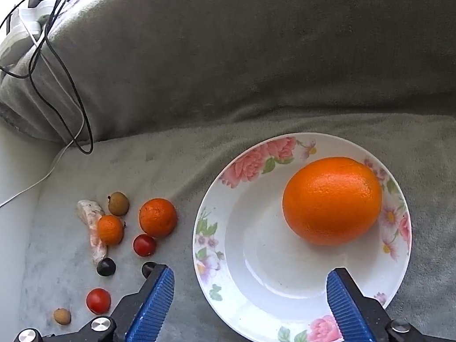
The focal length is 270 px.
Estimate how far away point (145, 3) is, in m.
0.174
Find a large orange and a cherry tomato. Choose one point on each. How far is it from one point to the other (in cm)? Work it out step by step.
Large orange: at (333, 198), depth ≈ 16.9 cm
Cherry tomato: at (98, 299), depth ≈ 27.3 cm
Gap across the image ≈ 26.1 cm
Depth gap = 27.3 − 16.9 = 10.4 cm
Straight-line distance = √(gap across the image² + depth gap²) = √(26.1² + 10.4²) = 28.1 cm
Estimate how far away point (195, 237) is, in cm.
23.4
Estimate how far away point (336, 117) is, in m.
0.259
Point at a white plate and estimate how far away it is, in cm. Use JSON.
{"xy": [262, 279], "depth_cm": 22.7}
